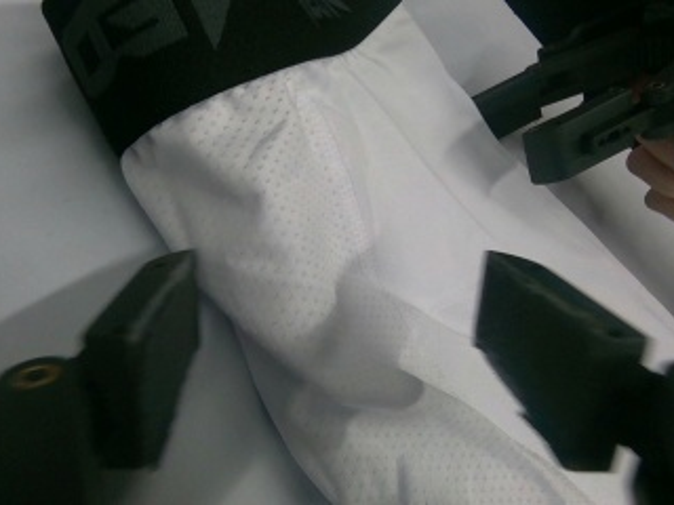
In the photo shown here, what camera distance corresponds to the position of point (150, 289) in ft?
0.230

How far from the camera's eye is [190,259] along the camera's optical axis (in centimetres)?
9.4

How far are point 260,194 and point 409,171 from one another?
80 mm

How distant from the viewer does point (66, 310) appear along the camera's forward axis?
87mm

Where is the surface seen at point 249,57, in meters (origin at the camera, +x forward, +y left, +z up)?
(0.099, 0.019, 0.043)

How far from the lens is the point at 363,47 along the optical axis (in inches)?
6.94

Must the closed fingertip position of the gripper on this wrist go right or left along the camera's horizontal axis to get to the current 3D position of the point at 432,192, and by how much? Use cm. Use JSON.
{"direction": "right", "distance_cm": 3.4}

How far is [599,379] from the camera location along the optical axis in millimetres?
67

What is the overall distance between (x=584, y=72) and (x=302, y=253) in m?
0.200

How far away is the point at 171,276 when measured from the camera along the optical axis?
0.247 feet

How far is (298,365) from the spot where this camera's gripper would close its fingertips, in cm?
2.3

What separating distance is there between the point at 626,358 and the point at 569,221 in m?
0.199

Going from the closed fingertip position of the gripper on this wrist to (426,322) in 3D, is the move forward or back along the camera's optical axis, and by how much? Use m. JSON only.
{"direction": "forward", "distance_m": 0.033}

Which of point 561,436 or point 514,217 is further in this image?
point 514,217

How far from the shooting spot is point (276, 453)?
0.336 feet

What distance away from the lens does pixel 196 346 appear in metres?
0.100

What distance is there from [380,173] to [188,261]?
0.077 meters

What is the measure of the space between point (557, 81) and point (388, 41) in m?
0.094

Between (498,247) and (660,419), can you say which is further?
(498,247)

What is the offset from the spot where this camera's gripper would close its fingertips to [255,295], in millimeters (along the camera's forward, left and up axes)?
(-17, 18, -2)

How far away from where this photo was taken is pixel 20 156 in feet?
0.313

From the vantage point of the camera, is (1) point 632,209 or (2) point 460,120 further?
(1) point 632,209

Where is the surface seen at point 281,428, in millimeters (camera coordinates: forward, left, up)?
(104, 13, -40)

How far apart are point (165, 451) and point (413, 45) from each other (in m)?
0.181

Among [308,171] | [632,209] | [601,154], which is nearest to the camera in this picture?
[308,171]

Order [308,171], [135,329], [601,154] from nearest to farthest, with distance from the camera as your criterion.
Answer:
[135,329] → [308,171] → [601,154]

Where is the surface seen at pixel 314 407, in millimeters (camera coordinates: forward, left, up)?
(105, 5, -36)
